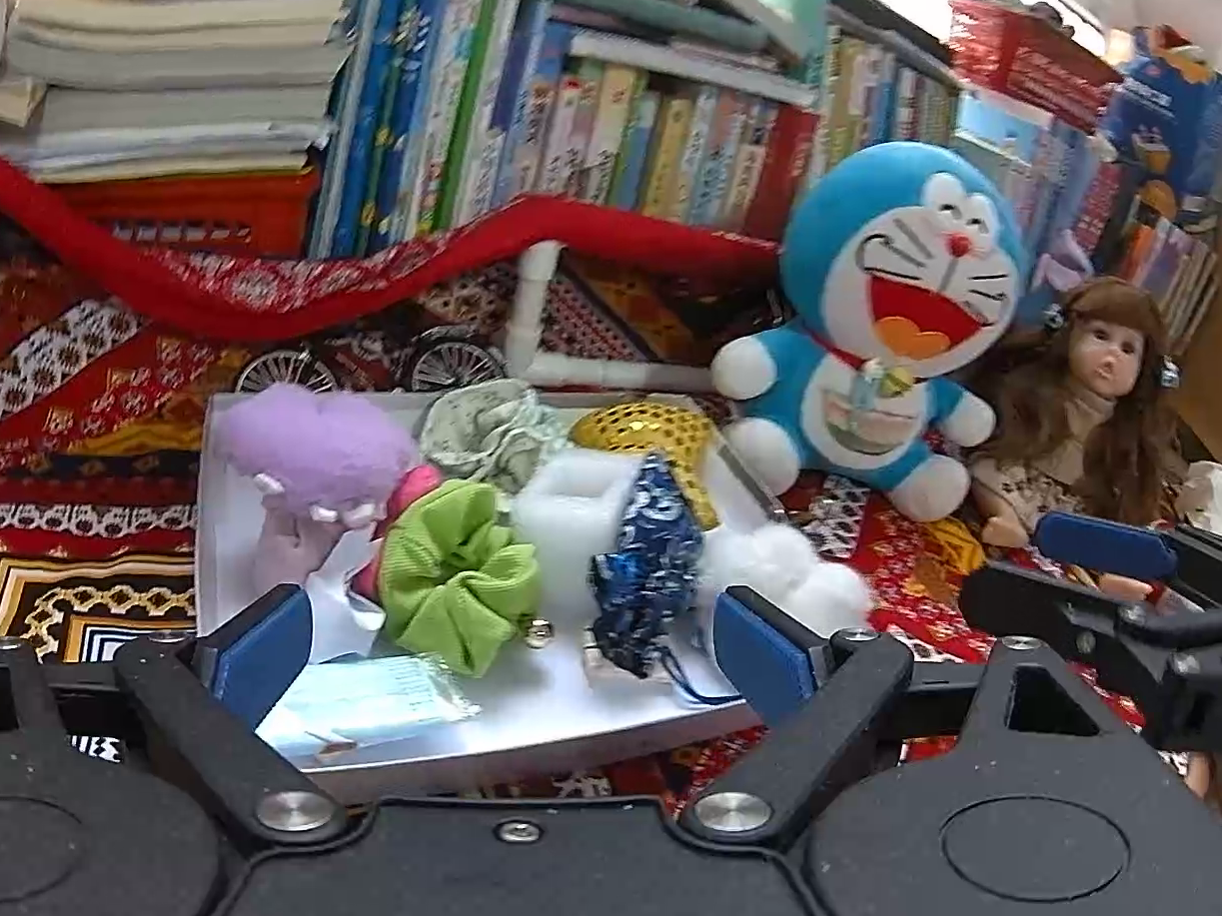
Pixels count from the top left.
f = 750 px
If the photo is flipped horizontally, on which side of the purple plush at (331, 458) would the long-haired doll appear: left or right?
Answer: left
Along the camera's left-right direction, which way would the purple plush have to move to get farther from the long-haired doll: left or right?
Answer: left
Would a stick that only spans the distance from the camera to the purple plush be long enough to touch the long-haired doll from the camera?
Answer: no
